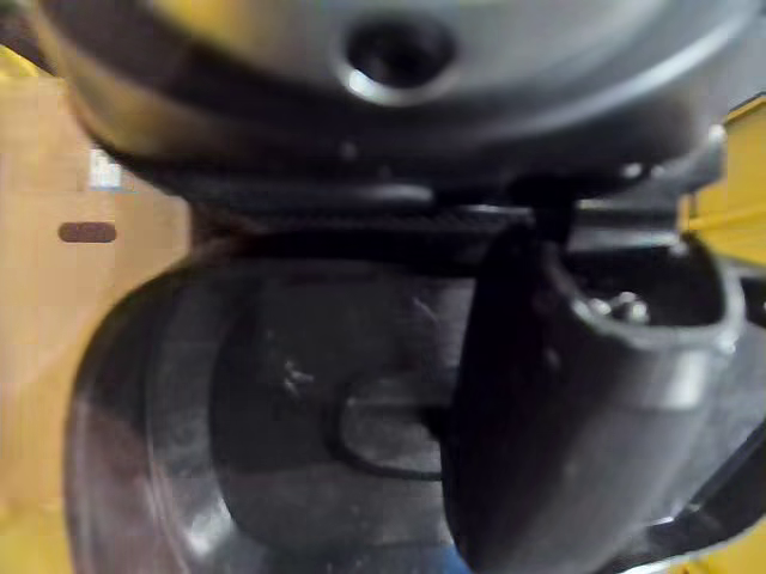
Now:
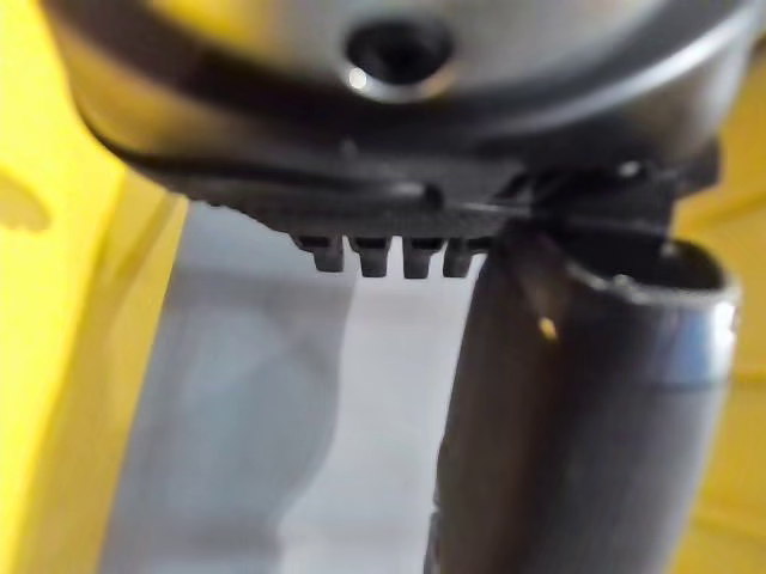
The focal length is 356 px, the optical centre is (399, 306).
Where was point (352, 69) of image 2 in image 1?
moved
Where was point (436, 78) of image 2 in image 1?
moved
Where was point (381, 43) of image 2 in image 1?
on the gripper
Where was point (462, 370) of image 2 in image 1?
on the gripper
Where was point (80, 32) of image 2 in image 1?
on the gripper
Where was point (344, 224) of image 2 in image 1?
on the gripper
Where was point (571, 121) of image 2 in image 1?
on the gripper
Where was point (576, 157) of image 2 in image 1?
on the gripper
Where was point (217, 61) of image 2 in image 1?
on the gripper
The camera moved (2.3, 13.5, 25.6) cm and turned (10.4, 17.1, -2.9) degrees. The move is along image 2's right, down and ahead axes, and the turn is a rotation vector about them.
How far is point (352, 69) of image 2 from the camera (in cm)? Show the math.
Match in image 1: it moved, so can't triangulate
Depth by eye ≈ 4.2 cm
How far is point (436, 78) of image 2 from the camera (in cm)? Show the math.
Match in image 1: it moved, so can't triangulate
Depth by eye ≈ 4.3 cm
